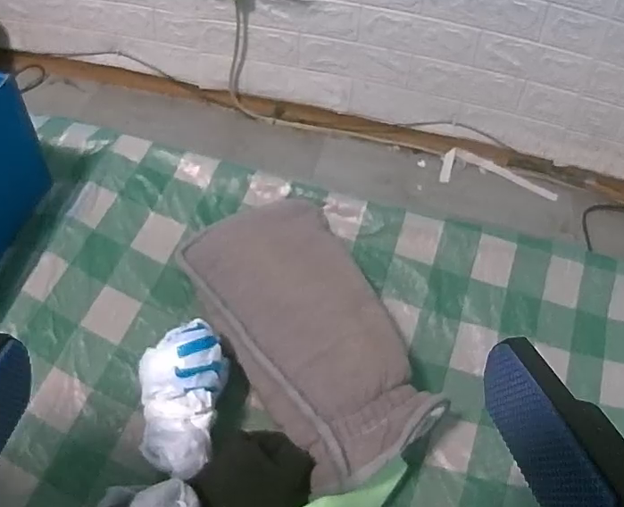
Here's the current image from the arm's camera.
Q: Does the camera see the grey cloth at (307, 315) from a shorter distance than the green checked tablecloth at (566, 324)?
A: yes
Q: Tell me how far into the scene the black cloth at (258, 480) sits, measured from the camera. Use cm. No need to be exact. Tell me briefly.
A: 28 cm from the camera.
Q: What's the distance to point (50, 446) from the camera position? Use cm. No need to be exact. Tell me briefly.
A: The depth is 30 cm.
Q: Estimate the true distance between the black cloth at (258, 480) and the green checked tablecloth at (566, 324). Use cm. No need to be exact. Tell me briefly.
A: It's about 25 cm.
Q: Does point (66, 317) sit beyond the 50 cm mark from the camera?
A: no
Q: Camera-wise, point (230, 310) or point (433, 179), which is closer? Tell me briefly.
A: It's point (230, 310).
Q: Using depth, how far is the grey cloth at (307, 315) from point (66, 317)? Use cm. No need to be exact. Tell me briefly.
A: Looks like 16 cm.
